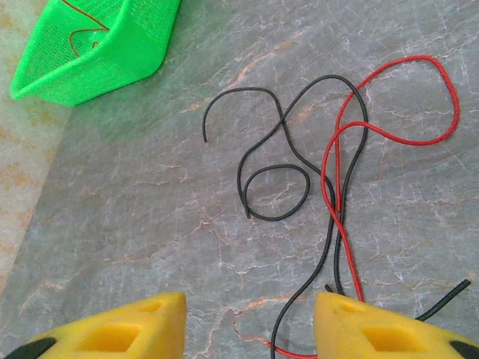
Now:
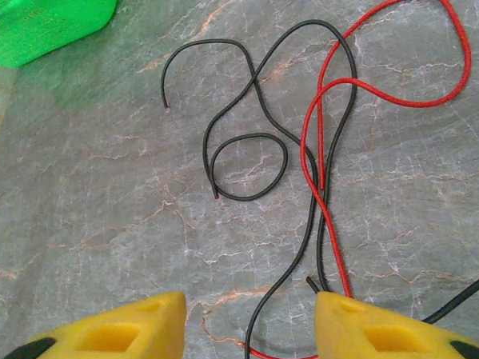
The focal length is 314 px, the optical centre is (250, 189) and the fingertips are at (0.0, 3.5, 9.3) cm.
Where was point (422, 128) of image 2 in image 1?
[421, 162]
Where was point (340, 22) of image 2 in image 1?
[353, 77]
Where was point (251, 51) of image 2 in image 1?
[280, 97]
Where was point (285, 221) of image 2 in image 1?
[307, 237]
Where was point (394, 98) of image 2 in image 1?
[398, 138]
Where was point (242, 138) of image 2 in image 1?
[271, 168]
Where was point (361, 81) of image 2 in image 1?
[371, 124]
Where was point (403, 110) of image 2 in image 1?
[405, 148]
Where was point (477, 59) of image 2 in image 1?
[464, 108]
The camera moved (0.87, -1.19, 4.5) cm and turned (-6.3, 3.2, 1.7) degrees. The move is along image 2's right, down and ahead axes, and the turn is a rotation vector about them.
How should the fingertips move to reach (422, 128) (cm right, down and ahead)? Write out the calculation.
Same point in image 1: (421, 162)
Lens distortion: small
Without the rotation = (421, 162) rotated by (6.3, -3.2, -1.7) degrees = (400, 123)
Parallax in x = 400 - 422 = -22 px
Pixels from centre = 400 - 250 = 150 px
Depth = (focal length × move right - pixels from centre × move ahead) / parallax = (314 × 0.87 - 150 × 4.5) / (-22) = (273.18 - 675) / (-22) = -401.82 / (-22) = 18.3 cm
Right of the camera ≈ 10.2 cm
Down from the camera ≈ -3.6 cm
From the fingertips = (right, down, depth) - fingertips = (10.2, -3.6, 18.3) - (0.0, 3.5, 9.3) = (10.2, -7.1, 9.0) cm
Between the fingers? no
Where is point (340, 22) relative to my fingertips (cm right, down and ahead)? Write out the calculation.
Same point in image 1: (353, 77)
Lens distortion: small
Without the rotation = (353, 77) rotated by (6.3, -3.2, -1.7) degrees = (334, 36)
Parallax in y = 36 - 22 = 14 px
Pixels from centre = 36 - 189 = -153 px
Depth = (focal length × move down - pixels from centre × move ahead) / parallax = (314 × (-1.19) - (-153) × 4.5) / 14 = (-373.66 - (-688.5)) / 14 = 314.84 / 14 = 22.5 cm
Right of the camera = (x - centre x) × depth / focal length = (340 - 250) × 22.5 / 314 = 6.4 cm
Down from the camera = (y - centre y) × depth / focal length = (22 - 189) × 22.5 / 314 = -12.0 cm
From the fingertips = (right, down, depth) - fingertips = (6.4, -12.0, 22.5) - (0.0, 3.5, 9.3) = (6.4, -15.5, 13.2) cm
Between the fingers? no
